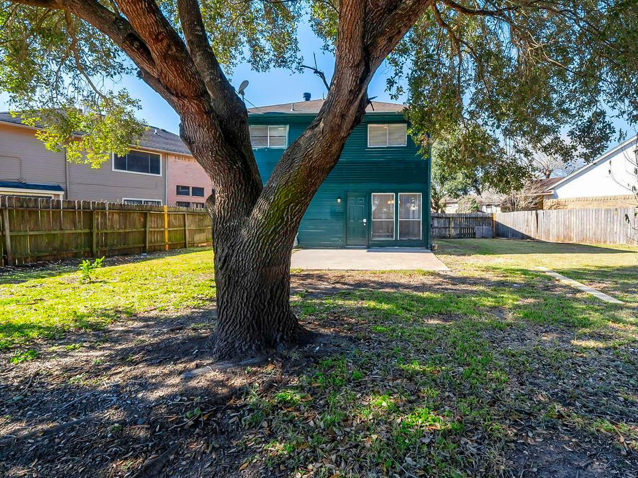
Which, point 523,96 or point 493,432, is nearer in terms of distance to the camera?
point 493,432

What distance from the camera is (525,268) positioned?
865 centimetres

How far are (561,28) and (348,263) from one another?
6980mm

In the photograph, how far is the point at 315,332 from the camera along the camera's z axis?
401cm

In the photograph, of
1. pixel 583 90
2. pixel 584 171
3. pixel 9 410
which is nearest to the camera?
pixel 9 410

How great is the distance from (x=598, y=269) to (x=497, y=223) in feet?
48.7

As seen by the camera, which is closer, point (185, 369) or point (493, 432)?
point (493, 432)

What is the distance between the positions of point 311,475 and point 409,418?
76 centimetres

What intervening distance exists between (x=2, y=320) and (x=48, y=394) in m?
2.62

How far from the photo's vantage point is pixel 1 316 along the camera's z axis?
207 inches

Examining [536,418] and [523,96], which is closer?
[536,418]

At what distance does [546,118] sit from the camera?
568 cm

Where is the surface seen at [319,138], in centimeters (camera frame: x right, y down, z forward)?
(3, -89, 311)

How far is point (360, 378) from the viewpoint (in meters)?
2.98

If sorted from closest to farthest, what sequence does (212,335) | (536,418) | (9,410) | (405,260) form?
(536,418), (9,410), (212,335), (405,260)

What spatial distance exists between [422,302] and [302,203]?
3.03m

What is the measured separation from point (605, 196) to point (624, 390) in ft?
69.1

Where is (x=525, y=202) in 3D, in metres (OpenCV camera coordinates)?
(15.16, -2.64, 23.96)

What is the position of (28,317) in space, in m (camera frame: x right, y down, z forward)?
(-3.56, 0.96, 5.17)

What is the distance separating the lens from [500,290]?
6.07 meters

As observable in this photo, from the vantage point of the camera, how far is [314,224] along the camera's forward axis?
14.3 m

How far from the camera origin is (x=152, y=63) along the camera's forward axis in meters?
3.28

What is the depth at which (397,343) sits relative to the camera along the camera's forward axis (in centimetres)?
368
